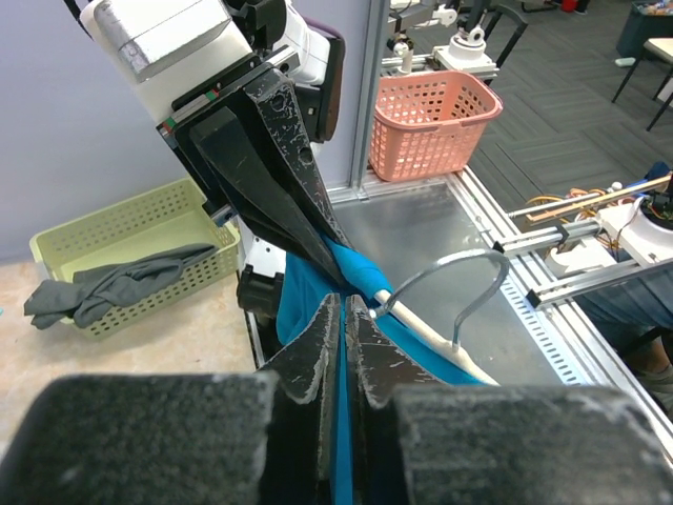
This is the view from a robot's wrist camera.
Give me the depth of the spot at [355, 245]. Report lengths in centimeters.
83.6 cm.
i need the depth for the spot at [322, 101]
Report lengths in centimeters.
I'd say 52.1 cm.
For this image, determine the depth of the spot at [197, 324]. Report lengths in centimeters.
Approximately 70.1 cm.
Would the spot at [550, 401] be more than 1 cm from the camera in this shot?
Yes
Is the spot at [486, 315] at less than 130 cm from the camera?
Yes
